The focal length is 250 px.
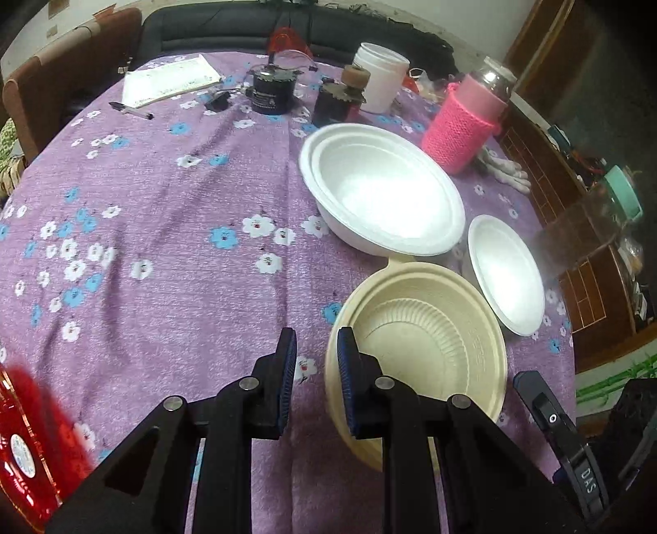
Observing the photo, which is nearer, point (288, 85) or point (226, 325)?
point (226, 325)

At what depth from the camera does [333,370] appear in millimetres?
123

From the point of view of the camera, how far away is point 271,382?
0.257ft

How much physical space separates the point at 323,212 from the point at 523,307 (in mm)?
241

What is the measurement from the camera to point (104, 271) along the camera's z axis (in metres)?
0.15

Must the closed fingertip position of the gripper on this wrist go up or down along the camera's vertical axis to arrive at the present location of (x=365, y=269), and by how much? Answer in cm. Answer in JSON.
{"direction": "up", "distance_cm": 3.4}

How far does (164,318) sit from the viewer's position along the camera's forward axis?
0.15 meters

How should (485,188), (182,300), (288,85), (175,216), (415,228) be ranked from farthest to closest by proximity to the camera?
(485,188)
(288,85)
(415,228)
(175,216)
(182,300)

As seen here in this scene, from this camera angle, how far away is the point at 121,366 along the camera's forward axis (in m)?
0.13

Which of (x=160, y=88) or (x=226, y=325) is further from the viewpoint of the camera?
(x=160, y=88)

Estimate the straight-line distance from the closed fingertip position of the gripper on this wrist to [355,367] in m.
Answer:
0.04

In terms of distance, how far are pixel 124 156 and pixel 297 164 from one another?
208 millimetres

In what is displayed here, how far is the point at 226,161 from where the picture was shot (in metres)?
0.23

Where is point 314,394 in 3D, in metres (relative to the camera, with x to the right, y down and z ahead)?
(-0.001, 0.084, 0.155)

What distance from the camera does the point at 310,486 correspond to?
0.12m

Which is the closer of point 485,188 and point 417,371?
point 417,371

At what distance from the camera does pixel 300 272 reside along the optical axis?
7.62 inches

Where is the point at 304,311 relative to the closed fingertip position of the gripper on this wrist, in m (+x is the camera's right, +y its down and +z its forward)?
(-0.009, -0.004, 0.050)

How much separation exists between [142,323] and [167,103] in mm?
322

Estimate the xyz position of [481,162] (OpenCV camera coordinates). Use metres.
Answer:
(0.286, -0.185, 0.341)

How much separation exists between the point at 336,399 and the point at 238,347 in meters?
0.08

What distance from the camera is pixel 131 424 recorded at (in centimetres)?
11.3

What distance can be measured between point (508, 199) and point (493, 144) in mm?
227

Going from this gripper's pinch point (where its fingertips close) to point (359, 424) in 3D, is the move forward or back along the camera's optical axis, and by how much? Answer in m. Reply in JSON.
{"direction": "back", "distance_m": 0.065}

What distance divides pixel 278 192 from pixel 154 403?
20.2 cm

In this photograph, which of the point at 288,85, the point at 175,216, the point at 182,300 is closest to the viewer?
the point at 182,300

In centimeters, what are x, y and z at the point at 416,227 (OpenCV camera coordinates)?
(9.3, -3.8, 22.2)
